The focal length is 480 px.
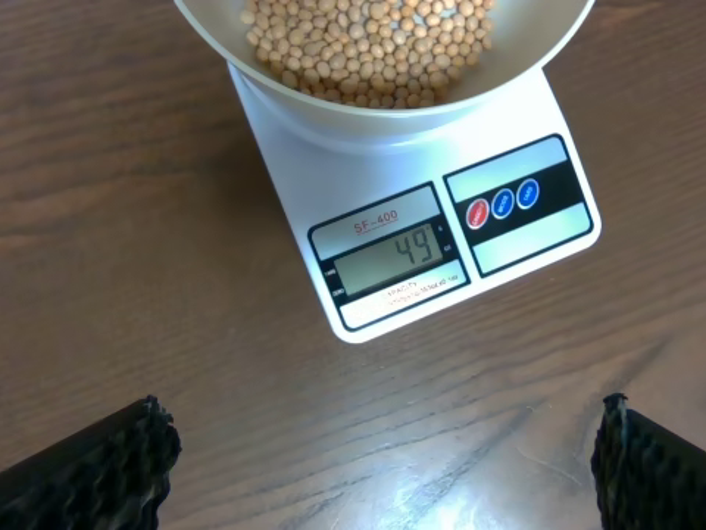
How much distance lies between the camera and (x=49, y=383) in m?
0.254

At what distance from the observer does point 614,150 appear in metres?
0.267

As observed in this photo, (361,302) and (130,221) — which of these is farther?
(130,221)

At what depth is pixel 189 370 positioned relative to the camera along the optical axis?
10.04 inches

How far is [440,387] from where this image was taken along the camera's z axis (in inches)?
10.03

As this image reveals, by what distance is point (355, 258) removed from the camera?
9.49 inches

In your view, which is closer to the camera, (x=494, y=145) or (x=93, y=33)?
(x=494, y=145)

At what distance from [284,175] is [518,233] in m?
0.124

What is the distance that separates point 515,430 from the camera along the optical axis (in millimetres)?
253

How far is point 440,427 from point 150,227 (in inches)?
7.38

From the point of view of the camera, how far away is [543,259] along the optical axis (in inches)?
9.67

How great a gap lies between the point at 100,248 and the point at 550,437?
0.261 metres

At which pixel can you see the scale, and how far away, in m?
(533, 234), 0.245 m

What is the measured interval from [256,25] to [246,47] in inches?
0.48

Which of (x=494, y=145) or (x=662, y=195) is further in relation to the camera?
(x=662, y=195)

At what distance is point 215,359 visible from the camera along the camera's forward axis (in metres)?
0.255

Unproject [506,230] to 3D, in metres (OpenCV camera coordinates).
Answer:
(0.080, -0.018, 0.245)

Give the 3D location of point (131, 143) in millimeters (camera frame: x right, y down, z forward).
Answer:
(-118, -65, 264)
